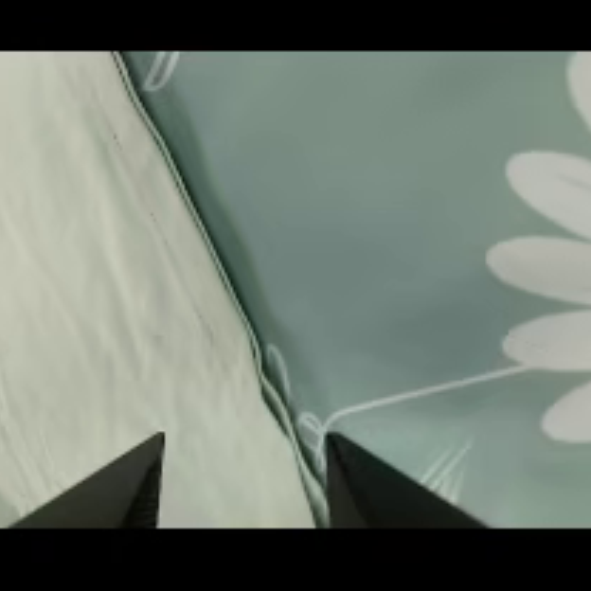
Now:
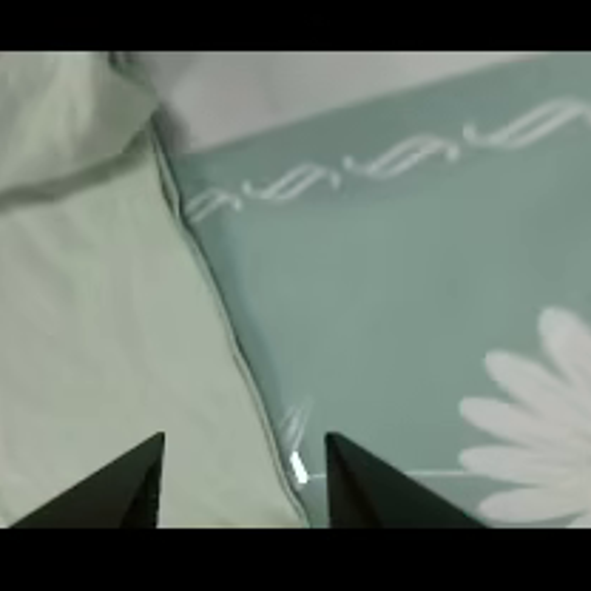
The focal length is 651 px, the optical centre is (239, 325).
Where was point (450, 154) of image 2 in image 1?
out of view
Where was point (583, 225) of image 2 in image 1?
out of view
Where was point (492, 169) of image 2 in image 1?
out of view
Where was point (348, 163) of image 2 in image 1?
out of view
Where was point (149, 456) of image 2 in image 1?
on the gripper
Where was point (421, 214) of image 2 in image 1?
out of view
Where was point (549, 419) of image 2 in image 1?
out of view
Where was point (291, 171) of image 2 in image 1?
out of view
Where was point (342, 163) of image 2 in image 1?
out of view
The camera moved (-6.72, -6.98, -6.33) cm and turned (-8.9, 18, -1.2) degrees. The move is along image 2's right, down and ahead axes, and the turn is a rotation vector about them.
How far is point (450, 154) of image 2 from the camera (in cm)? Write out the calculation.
Same point in image 1: out of view, so can't triangulate
Estimated depth ≈ 19.5 cm
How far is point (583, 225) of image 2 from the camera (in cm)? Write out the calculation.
Same point in image 1: out of view, so can't triangulate
Estimated depth ≈ 19.0 cm
